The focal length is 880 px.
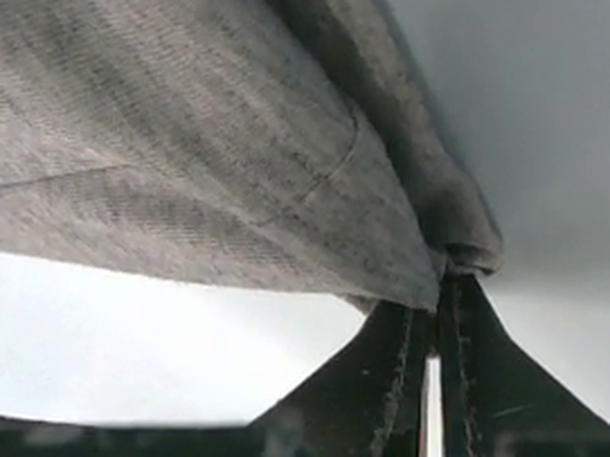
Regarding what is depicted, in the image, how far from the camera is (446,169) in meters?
0.133

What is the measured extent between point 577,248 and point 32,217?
10.6 centimetres

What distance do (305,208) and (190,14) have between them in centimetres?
3.4

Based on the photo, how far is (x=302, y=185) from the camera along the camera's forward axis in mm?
134

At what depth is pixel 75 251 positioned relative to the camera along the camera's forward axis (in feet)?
0.582

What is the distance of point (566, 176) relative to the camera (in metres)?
0.124

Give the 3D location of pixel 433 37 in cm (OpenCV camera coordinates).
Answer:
(1.6, -2.6, 10.9)

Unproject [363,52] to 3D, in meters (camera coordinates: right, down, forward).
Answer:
(0.007, -0.026, 0.121)

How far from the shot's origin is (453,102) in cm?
11.9

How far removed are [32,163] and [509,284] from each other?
0.303 feet

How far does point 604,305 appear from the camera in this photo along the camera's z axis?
154 millimetres

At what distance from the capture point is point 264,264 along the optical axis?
150 mm

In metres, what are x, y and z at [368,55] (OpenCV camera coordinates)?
(0.008, -0.026, 0.121)

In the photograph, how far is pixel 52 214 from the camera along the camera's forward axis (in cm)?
17.1

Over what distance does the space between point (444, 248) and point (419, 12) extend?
0.050 metres

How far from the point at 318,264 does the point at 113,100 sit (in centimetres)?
4.2

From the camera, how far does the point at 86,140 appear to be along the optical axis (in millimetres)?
147
